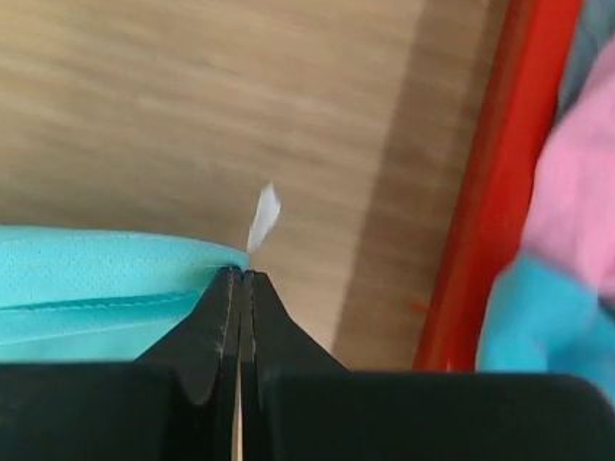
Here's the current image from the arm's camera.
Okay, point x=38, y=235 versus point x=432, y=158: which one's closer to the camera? point x=38, y=235
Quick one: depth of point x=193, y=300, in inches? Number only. 5.9
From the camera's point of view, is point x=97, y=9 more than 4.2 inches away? yes
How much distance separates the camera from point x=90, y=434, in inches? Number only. 1.3
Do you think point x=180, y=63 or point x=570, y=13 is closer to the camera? point x=570, y=13
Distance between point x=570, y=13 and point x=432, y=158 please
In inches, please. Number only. 3.4
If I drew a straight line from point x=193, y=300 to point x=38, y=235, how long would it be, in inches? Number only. 1.7
